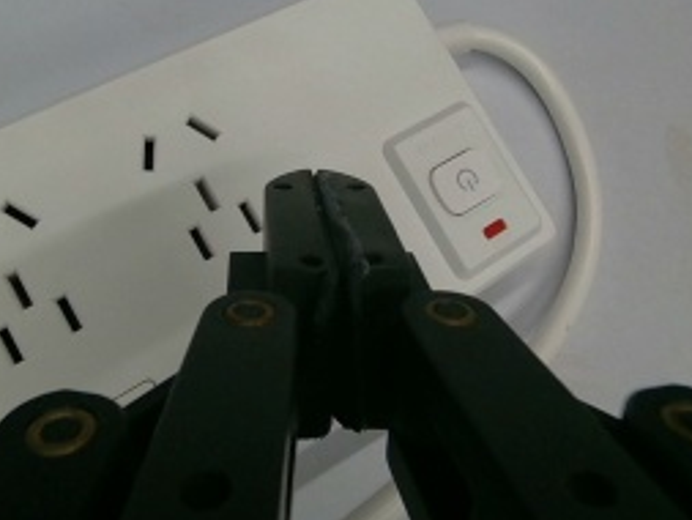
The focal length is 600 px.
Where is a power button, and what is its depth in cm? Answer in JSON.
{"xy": [463, 179], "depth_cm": 14.7}
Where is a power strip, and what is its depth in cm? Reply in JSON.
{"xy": [6, 277], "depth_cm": 12.2}
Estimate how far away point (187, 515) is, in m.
0.048
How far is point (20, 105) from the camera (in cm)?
15.5
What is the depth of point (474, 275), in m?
0.143
